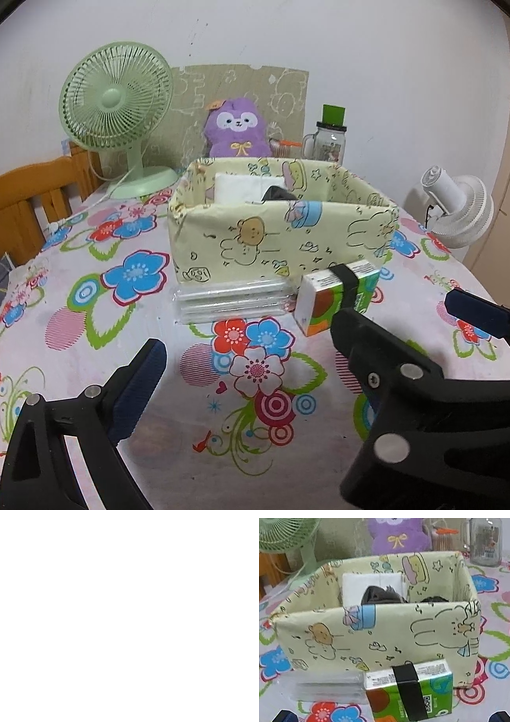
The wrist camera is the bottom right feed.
Question: Identify the one closer to the camera: the pale yellow fabric box near [378, 631] or point [505, 549].
[1] point [505, 549]
[2] the pale yellow fabric box near [378, 631]
Answer: [2] the pale yellow fabric box near [378, 631]

Question: Tell me how far into the scene the purple plush near [398, 523] sits, measured from the camera.
[1] 51 centimeters
[2] 25 centimeters
Answer: [1] 51 centimeters

Question: Say the depth of the green-and-orange tissue pack near [409, 690].
[1] 8 centimeters
[2] 18 centimeters
Answer: [2] 18 centimeters

Question: If you measured from the camera, would point [358, 714] or point [484, 617] be closer?
[1] point [358, 714]
[2] point [484, 617]
Answer: [1] point [358, 714]

Question: distance from camera to point [494, 661]?
[1] 24 centimeters
[2] 36 centimeters
Answer: [1] 24 centimeters

Question: Which is the more faraway one, point [381, 684] or point [363, 656]?
[1] point [381, 684]
[2] point [363, 656]
Answer: [2] point [363, 656]

Question: How far do you reckon the purple plush near [398, 523] is from the pale yellow fabric box near [378, 631]?
[1] 59 centimeters
[2] 40 centimeters
Answer: [2] 40 centimeters

Question: Judging from the image, how far is point [358, 714] from the green-and-orange tissue pack near [409, 690]?
[1] 5 centimeters
[2] 2 centimeters
[3] 3 centimeters
[4] 7 centimeters
Answer: [4] 7 centimeters

